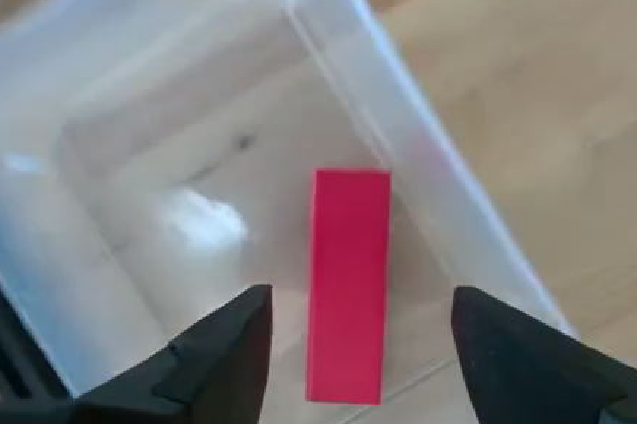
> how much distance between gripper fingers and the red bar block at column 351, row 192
0.076 m
